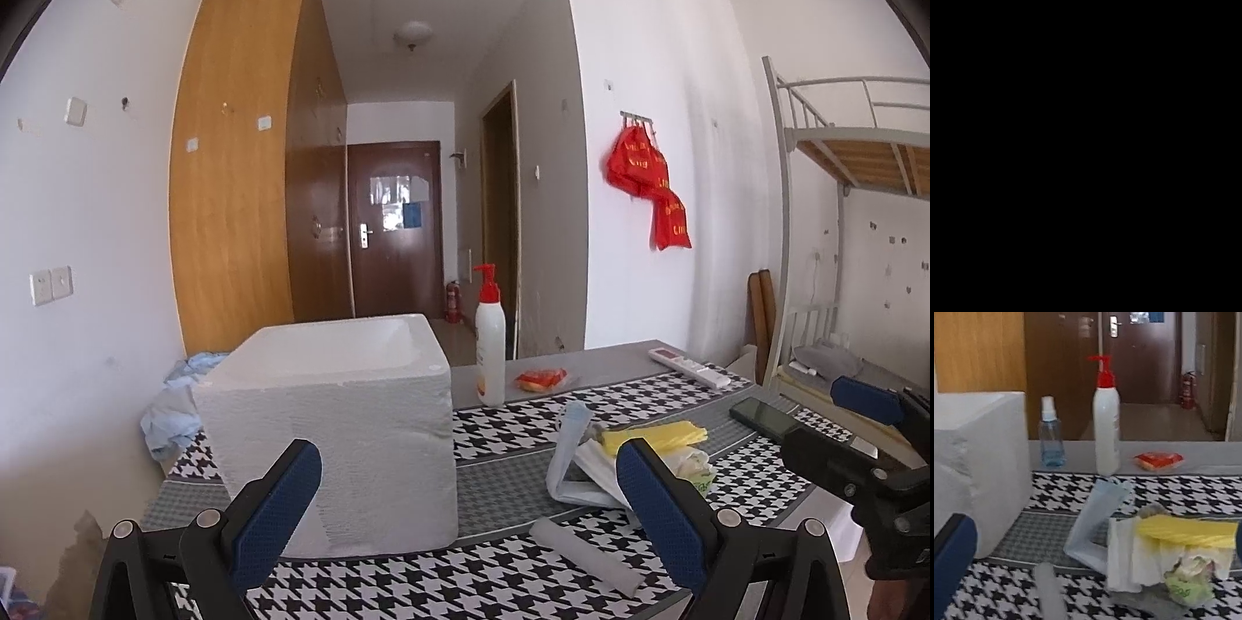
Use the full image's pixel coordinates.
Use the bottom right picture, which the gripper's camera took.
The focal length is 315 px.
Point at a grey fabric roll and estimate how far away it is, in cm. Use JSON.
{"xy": [1053, 605], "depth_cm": 25.6}
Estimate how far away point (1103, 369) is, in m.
0.507
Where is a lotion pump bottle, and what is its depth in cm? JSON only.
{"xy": [1106, 421], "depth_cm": 50.6}
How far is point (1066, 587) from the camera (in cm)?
29.0
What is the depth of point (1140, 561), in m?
0.295
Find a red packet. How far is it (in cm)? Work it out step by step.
Position in the image: (1156, 460)
Opposite edges: (1136, 461), (1182, 461)
Size in the image = 1182 - 1136 = 46 px
Actual size ≈ 8.2 cm
Distance = focal length × actual size / size in the image = 315 × 8.2 / 46 = 56.2 cm
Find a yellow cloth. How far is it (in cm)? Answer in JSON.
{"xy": [1186, 531], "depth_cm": 31.2}
